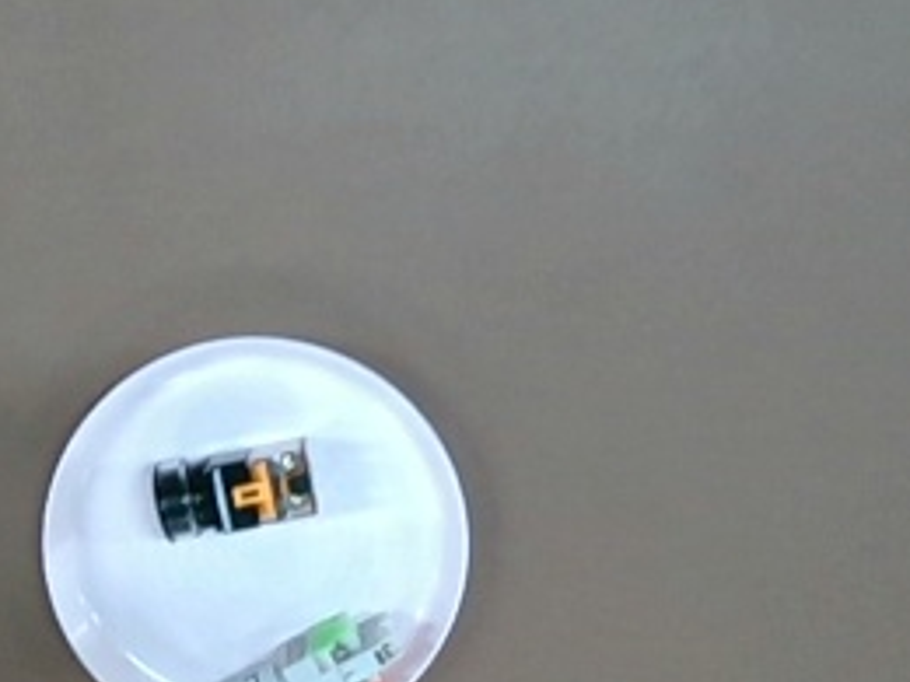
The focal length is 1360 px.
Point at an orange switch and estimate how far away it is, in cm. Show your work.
Pixel: (246, 494)
Edge pixels: (157, 504), (309, 478)
Size in the image = √((309 - 157)² + (504 - 478)²) = 154 px
Real size ≈ 6.6 cm
Distance from the camera = focal length × real size / size in the image = 1360 × 6.6 / 154 = 58.3 cm
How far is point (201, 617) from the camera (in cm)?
60.7
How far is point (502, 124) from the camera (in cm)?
56.7
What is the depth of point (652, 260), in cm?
57.7
